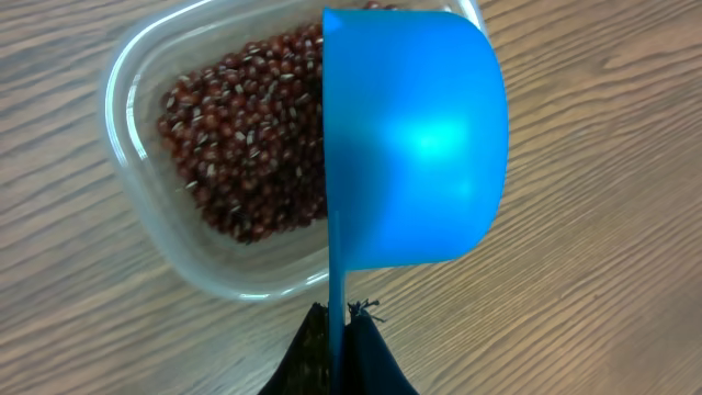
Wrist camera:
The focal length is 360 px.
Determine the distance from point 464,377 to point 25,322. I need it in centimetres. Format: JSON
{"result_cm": 27.9}
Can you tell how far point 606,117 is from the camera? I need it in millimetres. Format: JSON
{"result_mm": 288}
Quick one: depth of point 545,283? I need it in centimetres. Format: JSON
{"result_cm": 28.9}
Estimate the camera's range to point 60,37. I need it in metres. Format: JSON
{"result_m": 0.166}
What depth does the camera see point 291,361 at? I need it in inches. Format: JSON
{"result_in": 2.5}
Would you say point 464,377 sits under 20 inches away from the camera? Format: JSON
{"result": true}
